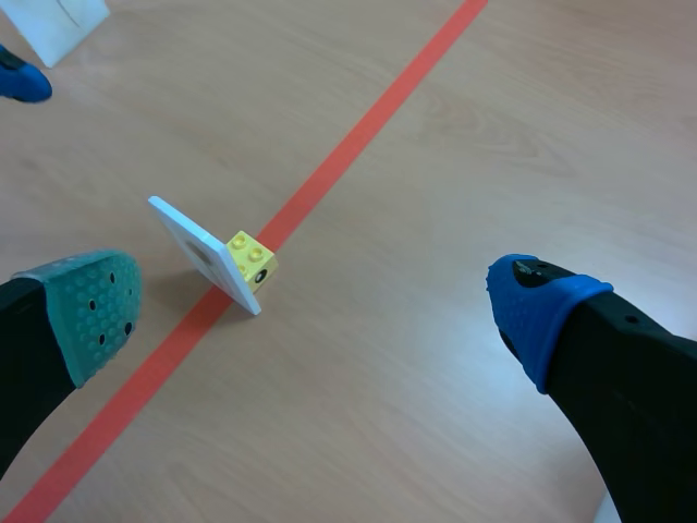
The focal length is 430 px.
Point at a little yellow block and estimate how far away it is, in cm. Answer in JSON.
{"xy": [255, 260], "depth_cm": 28.5}
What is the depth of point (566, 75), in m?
0.385
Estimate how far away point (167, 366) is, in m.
0.279
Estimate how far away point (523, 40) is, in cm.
40.5
